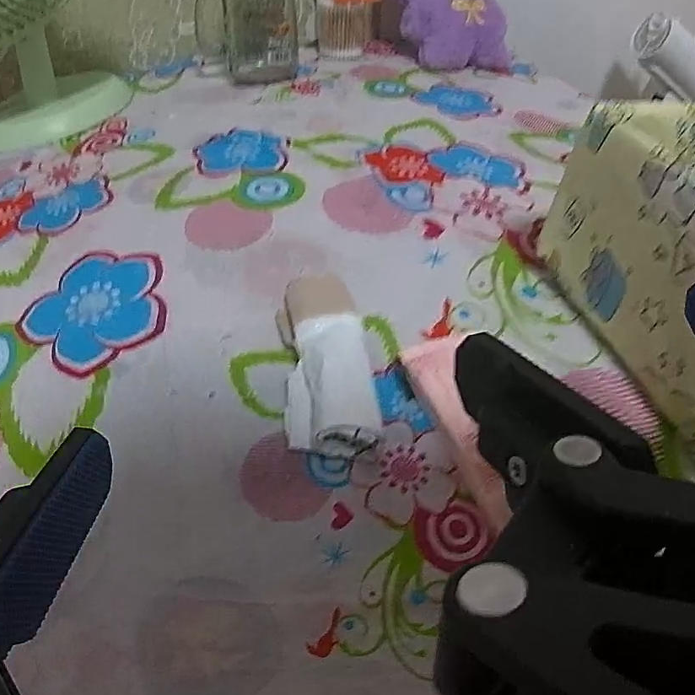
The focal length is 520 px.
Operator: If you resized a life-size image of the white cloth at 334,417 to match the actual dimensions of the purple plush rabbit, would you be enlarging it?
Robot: Yes
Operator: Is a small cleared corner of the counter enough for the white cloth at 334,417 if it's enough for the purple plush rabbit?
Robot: Yes
